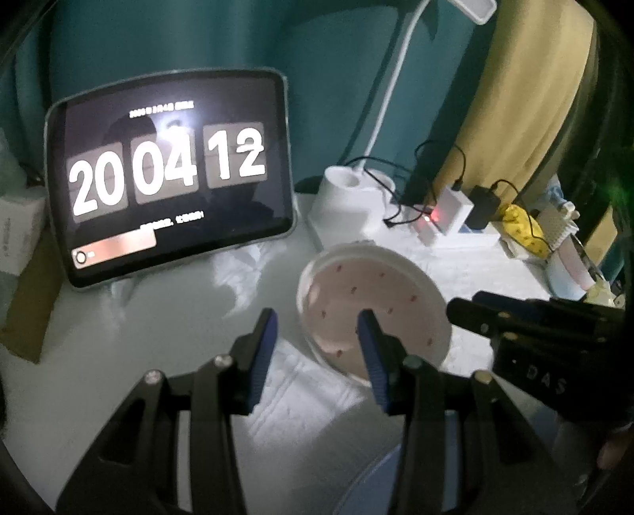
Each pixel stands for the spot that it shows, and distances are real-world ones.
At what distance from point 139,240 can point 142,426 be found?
0.18 metres

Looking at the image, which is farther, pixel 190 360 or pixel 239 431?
pixel 190 360

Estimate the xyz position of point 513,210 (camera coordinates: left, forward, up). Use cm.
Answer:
(-39.4, 35.8, 8.8)

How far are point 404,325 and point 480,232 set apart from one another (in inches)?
10.30

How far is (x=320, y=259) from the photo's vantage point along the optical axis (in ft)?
0.60

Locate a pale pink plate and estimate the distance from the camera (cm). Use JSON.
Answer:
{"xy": [367, 301], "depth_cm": 22.0}

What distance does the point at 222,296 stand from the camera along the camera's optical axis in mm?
201

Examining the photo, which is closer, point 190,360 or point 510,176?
point 190,360

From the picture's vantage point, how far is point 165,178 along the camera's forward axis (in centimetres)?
17.3

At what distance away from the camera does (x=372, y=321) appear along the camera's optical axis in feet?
0.35

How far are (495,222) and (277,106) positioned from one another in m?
0.47

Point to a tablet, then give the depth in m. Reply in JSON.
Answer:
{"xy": [171, 173], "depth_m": 0.175}

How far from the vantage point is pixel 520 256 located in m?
0.34

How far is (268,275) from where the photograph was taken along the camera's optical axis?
229 millimetres

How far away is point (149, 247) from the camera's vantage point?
17.9cm

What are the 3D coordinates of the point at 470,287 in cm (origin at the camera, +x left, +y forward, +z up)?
(-20.9, 27.9, -4.4)

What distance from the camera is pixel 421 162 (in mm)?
329

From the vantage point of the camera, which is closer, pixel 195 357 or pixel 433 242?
pixel 195 357

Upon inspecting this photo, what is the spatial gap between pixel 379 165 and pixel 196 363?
29.9 cm
